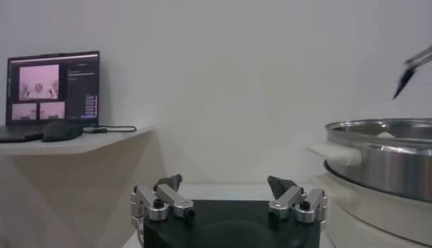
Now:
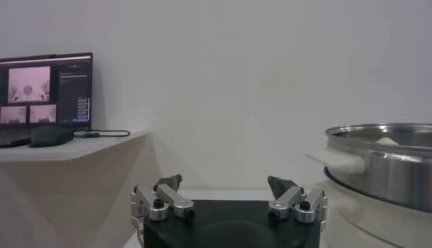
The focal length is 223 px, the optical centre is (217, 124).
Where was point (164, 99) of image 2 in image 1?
[169, 96]
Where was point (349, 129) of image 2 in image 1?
[349, 124]
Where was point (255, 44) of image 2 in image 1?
[258, 41]
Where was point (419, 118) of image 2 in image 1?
[422, 114]
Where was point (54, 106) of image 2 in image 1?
[63, 103]
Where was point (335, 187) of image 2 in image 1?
[333, 179]
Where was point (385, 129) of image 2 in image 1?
[383, 124]
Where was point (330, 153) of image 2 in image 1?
[329, 147]
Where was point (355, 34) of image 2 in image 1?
[358, 30]
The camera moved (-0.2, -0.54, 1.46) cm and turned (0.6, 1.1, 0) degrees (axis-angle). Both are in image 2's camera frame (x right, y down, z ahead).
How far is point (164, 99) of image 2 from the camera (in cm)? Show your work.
In image 1: (169, 96)
Lens distortion: small
Without the rotation = (169, 96) rotated by (-0.6, -1.1, 0) degrees = (165, 98)
Disparity in x = 165 - 164 = 1 px, too small to triangulate
Estimated depth ~ 72.2 cm
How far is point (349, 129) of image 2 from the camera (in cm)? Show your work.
In image 1: (349, 124)
Lens distortion: small
Without the rotation = (349, 124) rotated by (-0.6, -1.1, 0) degrees = (343, 126)
Disparity in x = 343 - 349 = -6 px, too small to triangulate
Estimated depth ~ 44.4 cm
